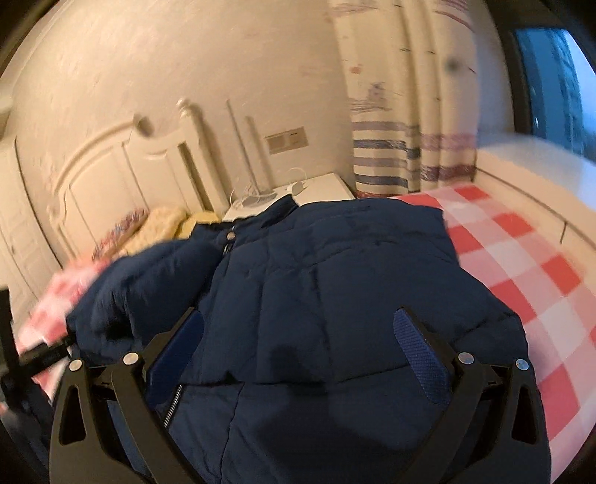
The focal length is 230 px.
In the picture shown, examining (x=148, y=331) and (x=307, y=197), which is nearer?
(x=148, y=331)

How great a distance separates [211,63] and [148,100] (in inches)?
14.01

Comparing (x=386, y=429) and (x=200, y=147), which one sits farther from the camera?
(x=200, y=147)

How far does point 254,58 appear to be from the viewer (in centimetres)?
72.1

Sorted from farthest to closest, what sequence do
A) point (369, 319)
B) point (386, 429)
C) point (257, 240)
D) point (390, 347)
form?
point (257, 240), point (369, 319), point (390, 347), point (386, 429)

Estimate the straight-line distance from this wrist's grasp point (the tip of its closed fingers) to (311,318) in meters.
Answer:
0.04

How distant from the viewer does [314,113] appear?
2.850 feet

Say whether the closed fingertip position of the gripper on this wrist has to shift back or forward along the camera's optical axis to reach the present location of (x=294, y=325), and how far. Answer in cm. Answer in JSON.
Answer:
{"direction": "forward", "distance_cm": 3.3}

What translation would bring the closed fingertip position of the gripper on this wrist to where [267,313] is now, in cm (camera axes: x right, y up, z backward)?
(-2.7, -1.8, -4.4)

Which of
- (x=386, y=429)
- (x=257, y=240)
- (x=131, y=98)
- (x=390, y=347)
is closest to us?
(x=386, y=429)

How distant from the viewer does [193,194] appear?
981mm

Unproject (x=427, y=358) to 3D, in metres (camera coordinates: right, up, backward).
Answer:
(0.049, -0.044, -0.071)

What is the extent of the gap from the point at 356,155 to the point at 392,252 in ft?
2.02

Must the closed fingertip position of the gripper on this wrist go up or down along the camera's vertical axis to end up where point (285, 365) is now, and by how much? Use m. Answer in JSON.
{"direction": "down", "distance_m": 0.042}

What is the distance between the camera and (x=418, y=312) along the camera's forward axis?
0.444 ft

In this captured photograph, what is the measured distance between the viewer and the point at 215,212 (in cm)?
101.9

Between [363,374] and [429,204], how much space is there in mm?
283

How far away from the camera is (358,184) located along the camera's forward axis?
2.474 ft

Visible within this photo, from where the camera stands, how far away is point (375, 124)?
0.61 meters

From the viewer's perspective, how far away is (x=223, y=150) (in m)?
0.93

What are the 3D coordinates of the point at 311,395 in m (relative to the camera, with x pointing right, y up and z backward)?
(0.007, -0.092, -0.118)

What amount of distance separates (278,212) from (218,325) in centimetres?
20.4

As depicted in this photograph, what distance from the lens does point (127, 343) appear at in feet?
0.52

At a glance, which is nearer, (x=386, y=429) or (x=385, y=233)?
(x=386, y=429)

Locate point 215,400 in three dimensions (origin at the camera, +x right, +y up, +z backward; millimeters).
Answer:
(-60, -109, -125)

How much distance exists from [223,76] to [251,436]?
110.0cm

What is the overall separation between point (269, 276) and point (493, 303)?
191 millimetres
